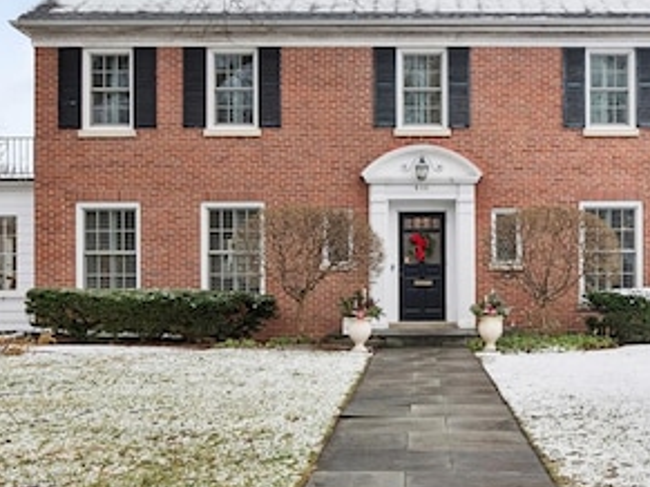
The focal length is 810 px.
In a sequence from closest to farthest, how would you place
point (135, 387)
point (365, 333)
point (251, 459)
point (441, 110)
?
point (251, 459), point (135, 387), point (365, 333), point (441, 110)

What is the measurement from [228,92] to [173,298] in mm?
4267

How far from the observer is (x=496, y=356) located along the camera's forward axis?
11726 mm

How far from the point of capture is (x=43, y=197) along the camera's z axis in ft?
52.9

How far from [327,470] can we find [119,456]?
1427mm

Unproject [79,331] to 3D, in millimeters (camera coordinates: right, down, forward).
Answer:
(-4261, 1582, 14739)

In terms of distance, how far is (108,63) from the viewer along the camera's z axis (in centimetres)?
1631

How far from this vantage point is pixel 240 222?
614 inches

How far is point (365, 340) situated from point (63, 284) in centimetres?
627

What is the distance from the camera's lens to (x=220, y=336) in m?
14.1

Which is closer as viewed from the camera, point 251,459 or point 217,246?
point 251,459

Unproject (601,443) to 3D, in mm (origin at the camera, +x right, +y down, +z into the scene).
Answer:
(2019, 1455, 5606)

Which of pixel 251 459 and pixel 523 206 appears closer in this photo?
pixel 251 459

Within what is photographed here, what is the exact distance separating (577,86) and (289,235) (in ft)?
20.2

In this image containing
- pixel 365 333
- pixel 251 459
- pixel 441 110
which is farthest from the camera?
pixel 441 110

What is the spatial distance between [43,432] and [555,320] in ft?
33.0

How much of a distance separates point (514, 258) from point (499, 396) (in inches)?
256

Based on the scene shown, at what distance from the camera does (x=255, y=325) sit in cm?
1471

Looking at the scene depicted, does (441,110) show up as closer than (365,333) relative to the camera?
No

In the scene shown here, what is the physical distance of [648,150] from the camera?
14.7 meters

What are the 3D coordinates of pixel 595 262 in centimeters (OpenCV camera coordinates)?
(470, 32, 1360)

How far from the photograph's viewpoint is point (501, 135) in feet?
49.4

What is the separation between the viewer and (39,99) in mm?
16119
